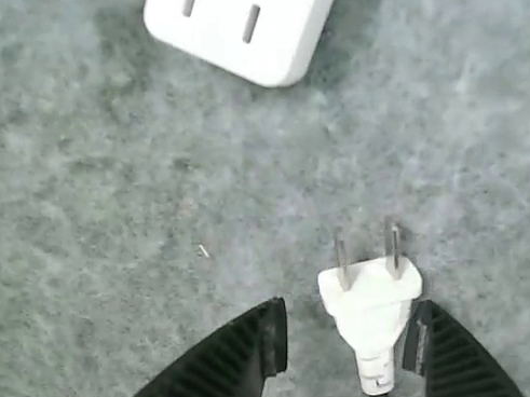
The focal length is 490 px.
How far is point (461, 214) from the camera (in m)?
0.122
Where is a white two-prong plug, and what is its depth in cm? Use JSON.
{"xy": [367, 297], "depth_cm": 12.8}
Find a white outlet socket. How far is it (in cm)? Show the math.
Pixel: (241, 17)
Endpoints: (147, 30), (322, 30)
Span in pixels = 322 − 147 = 175 px
Actual span ≈ 3.4 cm
Depth = focal length × actual span ÷ span in pixels = 490 × 3.4 ÷ 175 = 9.5 cm
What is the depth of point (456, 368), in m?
0.100
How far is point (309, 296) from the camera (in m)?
0.139
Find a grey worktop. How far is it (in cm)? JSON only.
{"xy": [527, 134], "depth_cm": 11.2}
